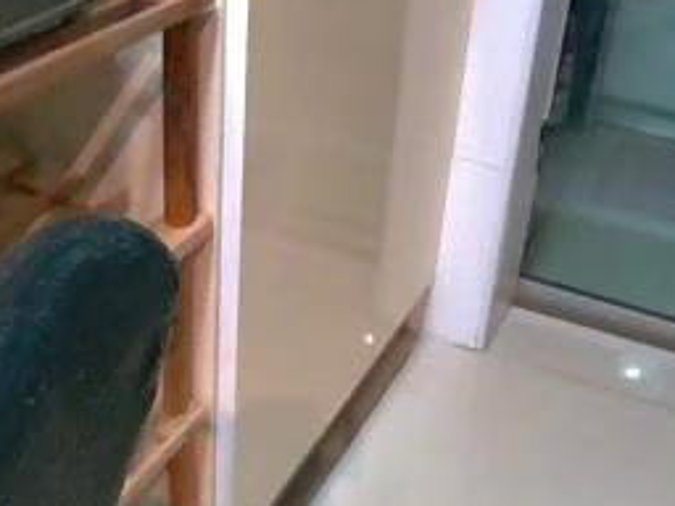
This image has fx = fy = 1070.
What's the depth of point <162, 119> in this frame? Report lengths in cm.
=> 77.0 centimeters or so.
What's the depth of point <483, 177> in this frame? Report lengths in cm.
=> 128.7 centimeters or so.
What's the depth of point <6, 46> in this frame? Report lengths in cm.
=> 58.8 centimeters or so.
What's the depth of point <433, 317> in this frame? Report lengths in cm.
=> 140.3 centimeters or so.
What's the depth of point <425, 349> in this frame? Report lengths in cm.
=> 142.3 centimeters or so.
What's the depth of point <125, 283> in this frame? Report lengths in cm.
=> 9.3 centimeters or so.
